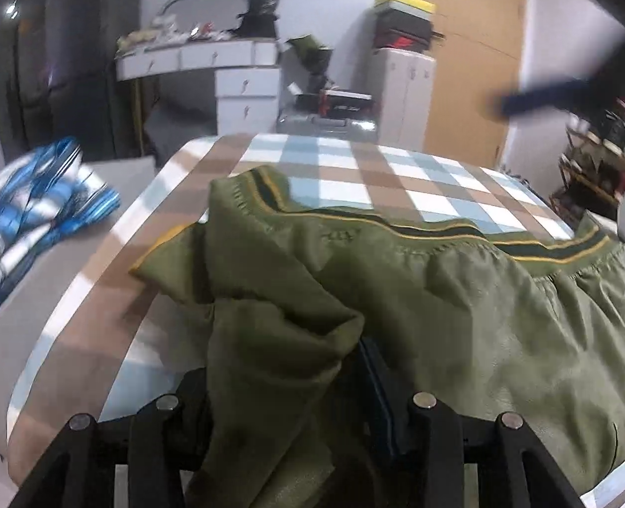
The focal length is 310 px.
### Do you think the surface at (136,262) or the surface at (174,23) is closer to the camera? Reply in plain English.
Looking at the surface at (136,262) and the surface at (174,23), the camera sits closer to the surface at (136,262).

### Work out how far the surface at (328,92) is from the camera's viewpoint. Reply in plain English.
The surface at (328,92) appears at a camera distance of 1.26 metres.

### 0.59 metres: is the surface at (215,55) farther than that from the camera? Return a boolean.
true

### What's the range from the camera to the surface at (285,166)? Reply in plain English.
The surface at (285,166) has a depth from the camera of 0.46 metres.

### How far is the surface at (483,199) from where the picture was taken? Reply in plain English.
Relative to the camera, the surface at (483,199) sits at a depth of 0.45 metres.

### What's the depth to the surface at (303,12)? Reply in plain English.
From the viewpoint of this photo, the surface at (303,12) is 1.46 metres away.

